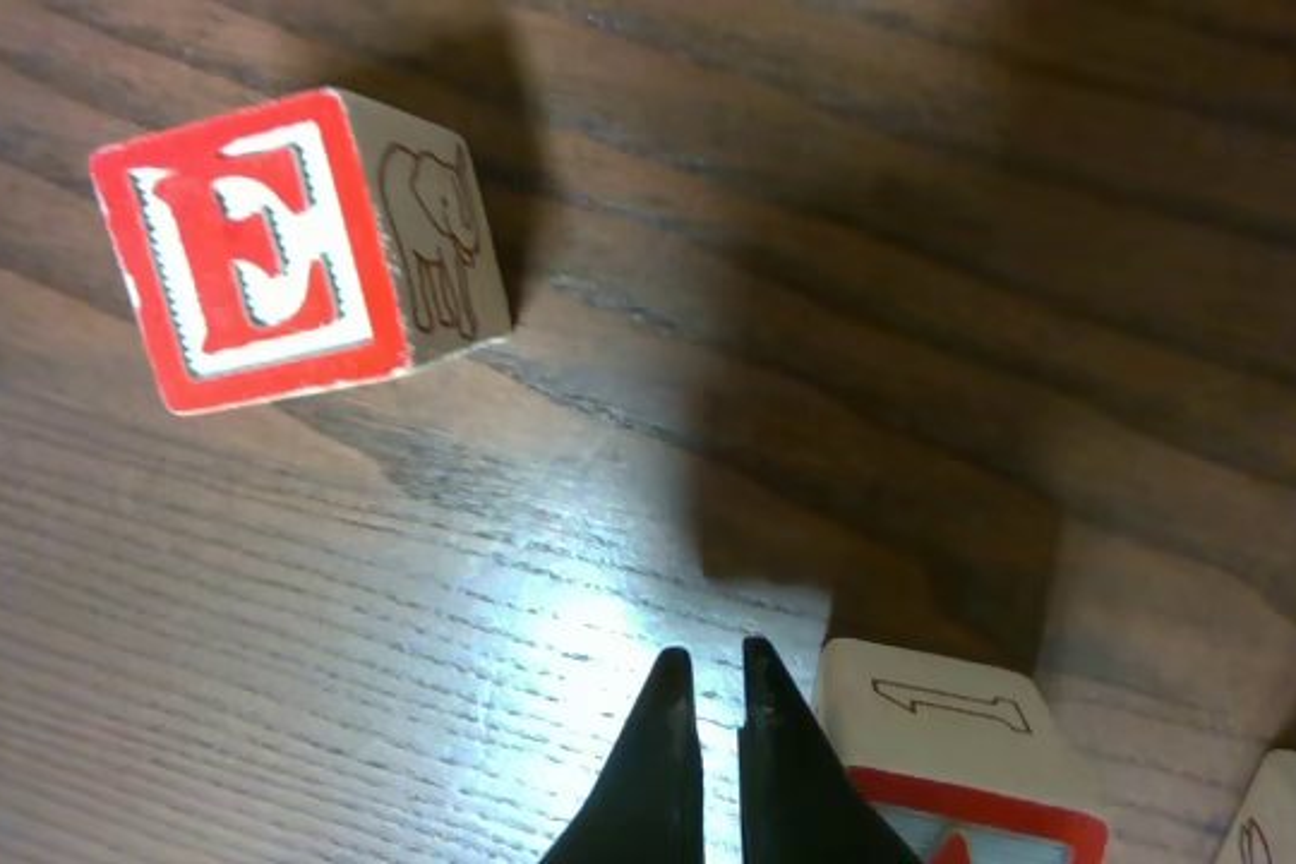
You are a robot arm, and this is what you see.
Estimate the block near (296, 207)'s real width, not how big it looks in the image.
Close to 0.029 metres.
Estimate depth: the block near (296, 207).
About 0.078 metres from the camera.
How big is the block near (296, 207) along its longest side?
It measures roughly 0.041 metres.
